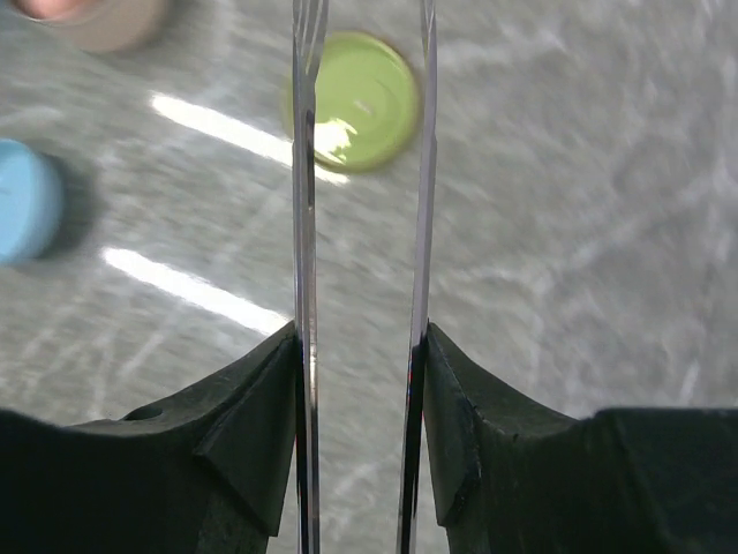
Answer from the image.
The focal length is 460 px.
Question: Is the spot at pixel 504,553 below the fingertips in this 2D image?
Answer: yes

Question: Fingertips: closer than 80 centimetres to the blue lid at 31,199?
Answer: yes

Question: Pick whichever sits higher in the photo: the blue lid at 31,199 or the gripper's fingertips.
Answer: the blue lid at 31,199

